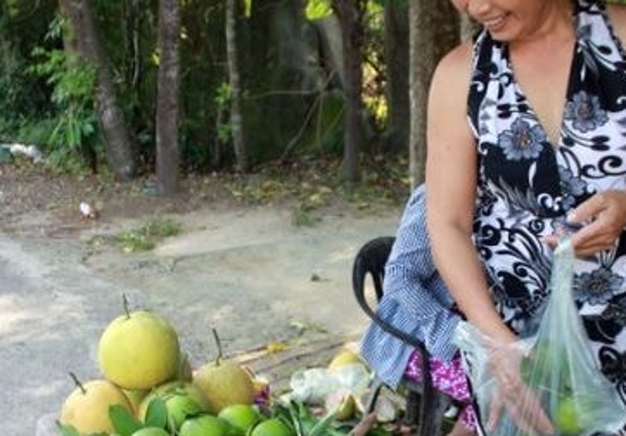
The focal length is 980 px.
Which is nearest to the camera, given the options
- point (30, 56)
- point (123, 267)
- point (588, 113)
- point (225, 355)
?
point (588, 113)

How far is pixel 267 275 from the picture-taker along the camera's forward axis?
597 cm

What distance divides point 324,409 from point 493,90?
6.44 feet

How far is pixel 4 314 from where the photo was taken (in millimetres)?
5350

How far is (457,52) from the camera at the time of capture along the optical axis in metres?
2.04

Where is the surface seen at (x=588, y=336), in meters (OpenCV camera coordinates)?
(0.55, 0.24, 2.02)

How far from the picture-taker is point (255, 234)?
6927 mm

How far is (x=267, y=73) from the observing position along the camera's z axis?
29.5ft

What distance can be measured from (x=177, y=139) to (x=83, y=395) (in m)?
6.23

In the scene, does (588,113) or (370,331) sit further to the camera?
(370,331)

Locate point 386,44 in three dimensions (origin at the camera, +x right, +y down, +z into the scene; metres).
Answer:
(0.65, -1.53, 8.71)

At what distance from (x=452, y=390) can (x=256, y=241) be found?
153 inches

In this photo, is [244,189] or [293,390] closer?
[293,390]

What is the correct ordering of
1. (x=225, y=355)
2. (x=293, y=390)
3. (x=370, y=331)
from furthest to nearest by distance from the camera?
(x=225, y=355)
(x=293, y=390)
(x=370, y=331)

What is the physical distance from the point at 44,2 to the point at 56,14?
26 cm

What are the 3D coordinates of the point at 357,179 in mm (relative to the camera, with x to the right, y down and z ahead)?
(364, -325, 8225)

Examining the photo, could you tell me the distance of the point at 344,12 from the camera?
779 cm

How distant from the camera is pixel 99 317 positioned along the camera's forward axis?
17.3 ft

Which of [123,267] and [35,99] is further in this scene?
[35,99]

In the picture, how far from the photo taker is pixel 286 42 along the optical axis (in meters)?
8.99

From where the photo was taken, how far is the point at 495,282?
2065 millimetres

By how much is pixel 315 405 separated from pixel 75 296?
239cm

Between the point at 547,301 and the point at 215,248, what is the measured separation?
477 centimetres
